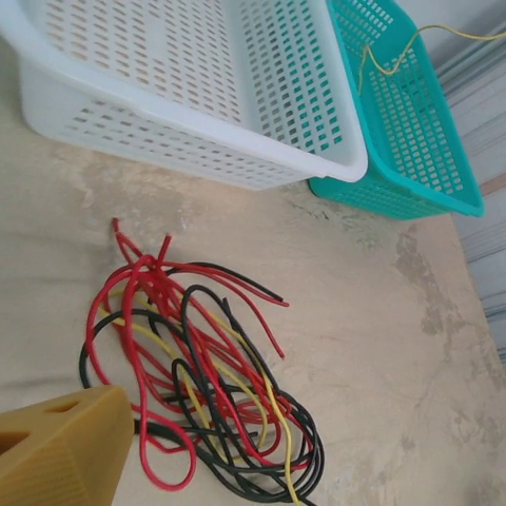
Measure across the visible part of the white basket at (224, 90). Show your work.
Real size: about 24.9 cm
Edge pixels: (22, 94), (351, 94)
Size in pixels = 351 - 22 = 329 px
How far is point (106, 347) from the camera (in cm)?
24.9
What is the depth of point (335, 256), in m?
0.450
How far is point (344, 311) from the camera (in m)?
0.426
